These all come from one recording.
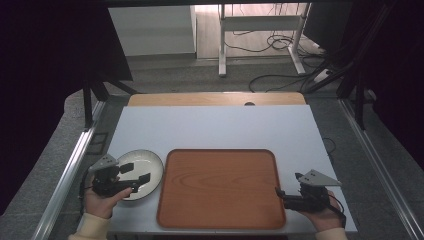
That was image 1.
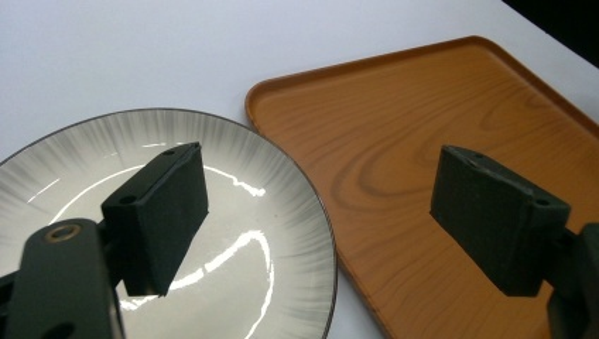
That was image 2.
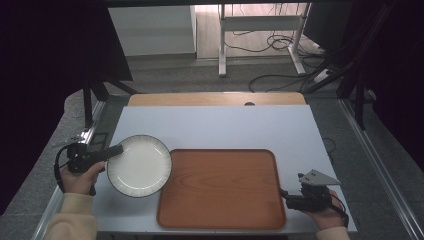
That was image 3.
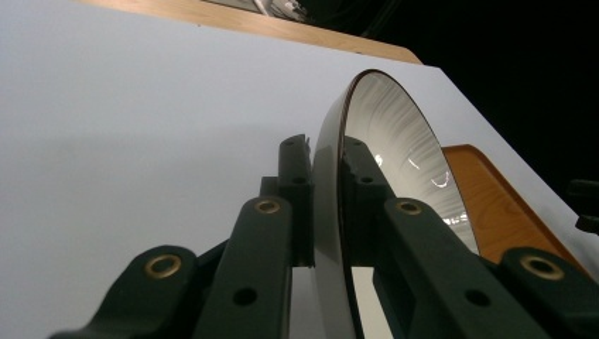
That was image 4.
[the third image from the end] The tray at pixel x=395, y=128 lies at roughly eleven inches from the camera.
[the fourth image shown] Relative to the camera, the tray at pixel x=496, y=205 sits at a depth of seventeen inches.
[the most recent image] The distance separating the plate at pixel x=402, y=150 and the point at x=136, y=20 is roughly twelve inches.
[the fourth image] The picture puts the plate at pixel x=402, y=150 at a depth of eight inches.
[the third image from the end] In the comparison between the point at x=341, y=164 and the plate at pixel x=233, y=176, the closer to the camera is the plate at pixel x=233, y=176.
